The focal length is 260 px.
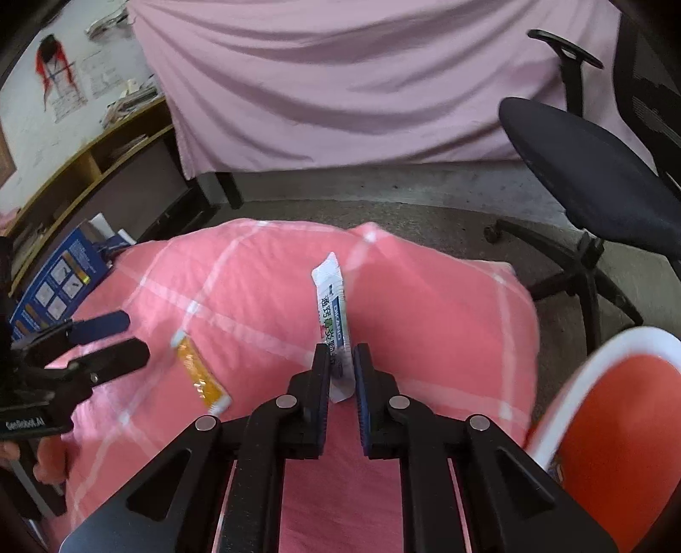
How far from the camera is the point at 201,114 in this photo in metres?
0.763

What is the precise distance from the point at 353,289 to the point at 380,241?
4.2cm

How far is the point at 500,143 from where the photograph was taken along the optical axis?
583 millimetres

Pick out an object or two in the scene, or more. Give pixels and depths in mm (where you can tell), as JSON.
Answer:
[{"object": "pink checked cloth", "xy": [264, 289], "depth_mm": 169}, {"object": "blue box", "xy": [60, 285]}, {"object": "orange sachet", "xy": [200, 374], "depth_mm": 137}]

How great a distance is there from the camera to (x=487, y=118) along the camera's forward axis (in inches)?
21.24

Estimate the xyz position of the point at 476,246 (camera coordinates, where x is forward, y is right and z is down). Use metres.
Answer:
(0.784, 0.466, -0.124)

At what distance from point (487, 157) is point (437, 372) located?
0.796 m

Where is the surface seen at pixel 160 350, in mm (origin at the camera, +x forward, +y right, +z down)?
(156, -130, 49)

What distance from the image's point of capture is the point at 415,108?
61.0 centimetres

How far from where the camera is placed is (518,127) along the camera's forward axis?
31.2 cm

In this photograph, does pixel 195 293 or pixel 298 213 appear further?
pixel 298 213

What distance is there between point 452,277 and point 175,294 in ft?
0.687

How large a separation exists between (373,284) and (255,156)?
94.8 cm

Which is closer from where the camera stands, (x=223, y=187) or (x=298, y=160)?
(x=298, y=160)

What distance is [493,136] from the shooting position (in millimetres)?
576

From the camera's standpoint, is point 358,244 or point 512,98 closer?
point 358,244

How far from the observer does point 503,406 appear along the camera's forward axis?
0.322ft

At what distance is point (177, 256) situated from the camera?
8.63 inches
